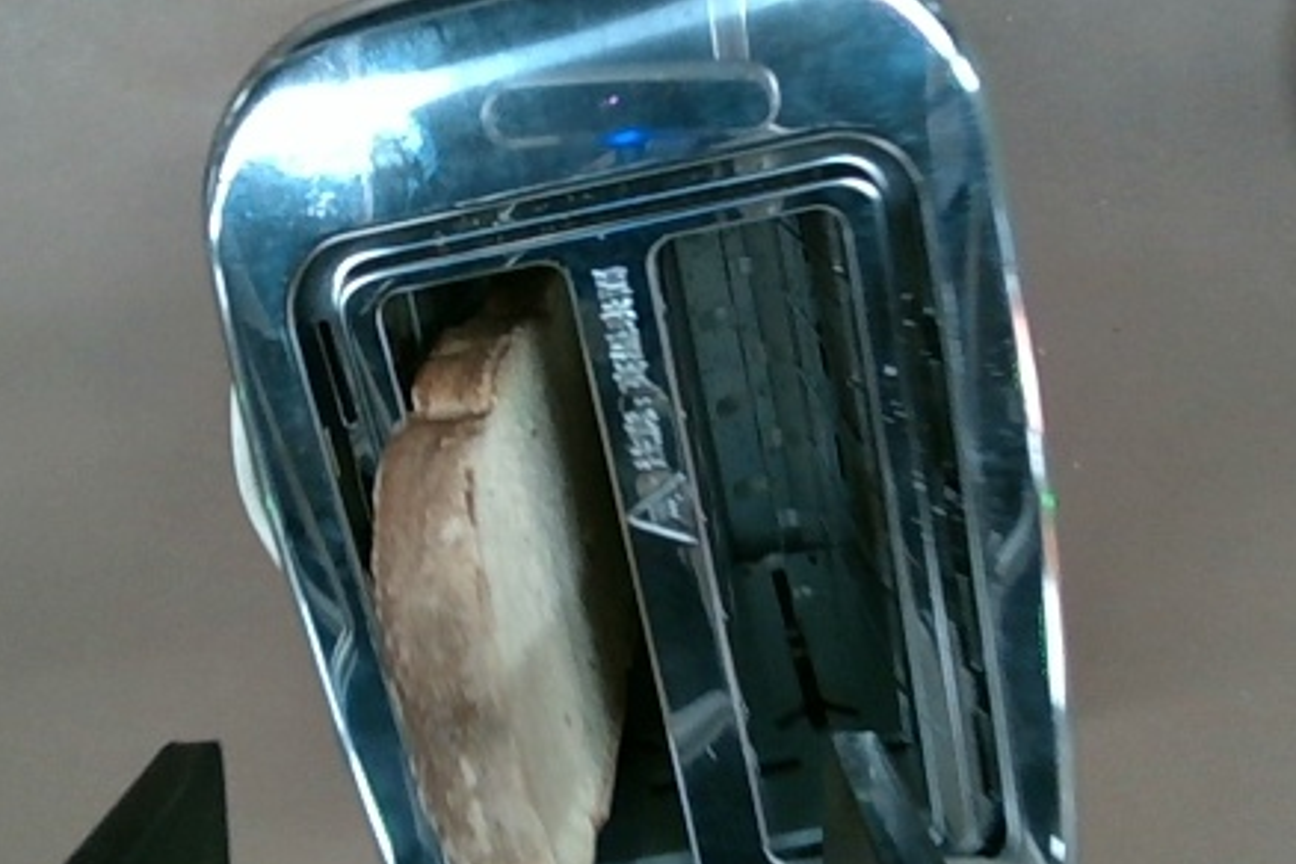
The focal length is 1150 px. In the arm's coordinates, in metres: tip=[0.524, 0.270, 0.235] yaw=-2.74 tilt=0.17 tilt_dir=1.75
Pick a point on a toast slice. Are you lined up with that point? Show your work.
Toast slice: at (504, 640)
Spot straight below the gripper: (552, 625)
Gap right in the image ≈ -0.006 m
Gap up in the image ≈ 0.006 m
Image right, in the arm's axes = (cos(yaw), sin(yaw)) = (cos(-2.74), sin(-2.74)) = (-0.920, -0.391)
Image up, in the arm's axes = (-sin(yaw), cos(yaw)) = (0.391, -0.920)
Move = gap right × image right + gap up × image up = -0.006 × (-0.920, -0.391) + 0.006 × (0.391, -0.920) = (0.008, -0.003) m
Target = tip + move = (0.524, 0.270) + (0.008, -0.003) = (0.532, 0.267) m
Length of the move = √(0.008² + (-0.003)²) = 0.009 m
Lined up (within 0.02 m)? 0.009 < 0.02, so yes
